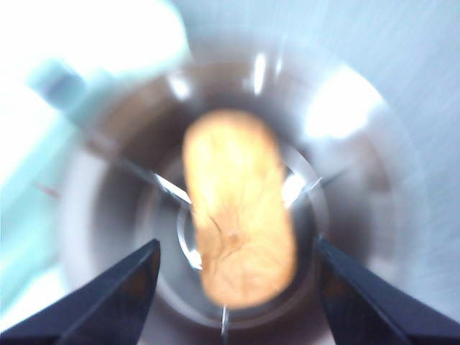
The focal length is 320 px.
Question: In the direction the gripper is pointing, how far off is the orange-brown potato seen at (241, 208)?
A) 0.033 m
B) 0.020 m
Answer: B

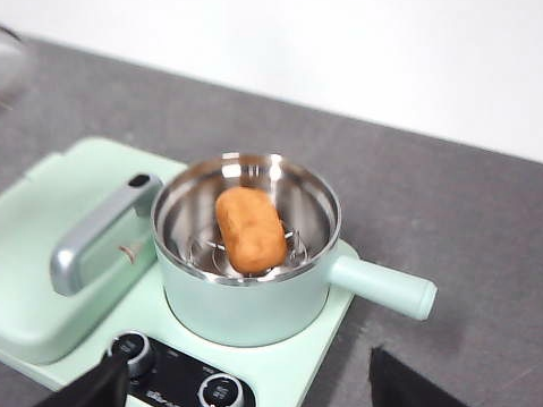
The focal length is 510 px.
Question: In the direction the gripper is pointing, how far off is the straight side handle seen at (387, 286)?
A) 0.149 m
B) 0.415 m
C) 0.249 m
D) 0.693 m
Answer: C

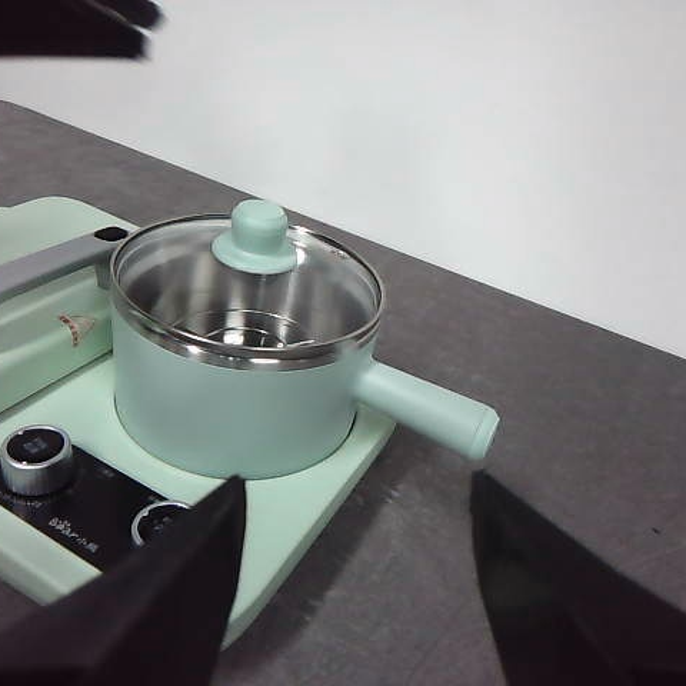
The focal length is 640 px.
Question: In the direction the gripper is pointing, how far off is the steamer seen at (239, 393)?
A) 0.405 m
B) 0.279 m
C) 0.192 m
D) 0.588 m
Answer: C

